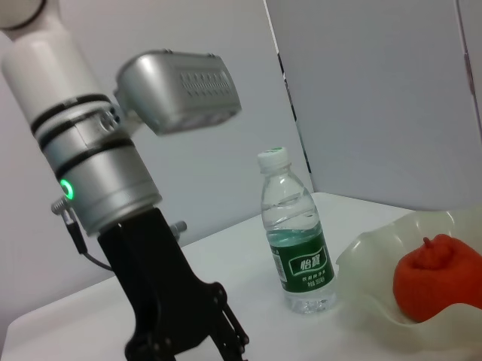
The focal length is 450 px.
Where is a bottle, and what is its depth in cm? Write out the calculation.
Position in the image: (297, 249)
Edge pixels: (272, 149), (315, 310)
Size in pixels = √((315 - 272)² + (310 - 149)²) = 167 px
Real size ≈ 17.9 cm
Distance from the camera = focal length · real size / size in pixels = 450 · 17.9 / 167 = 48.2 cm
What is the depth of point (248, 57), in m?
0.86
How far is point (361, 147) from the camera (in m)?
0.75
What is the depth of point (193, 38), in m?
0.82
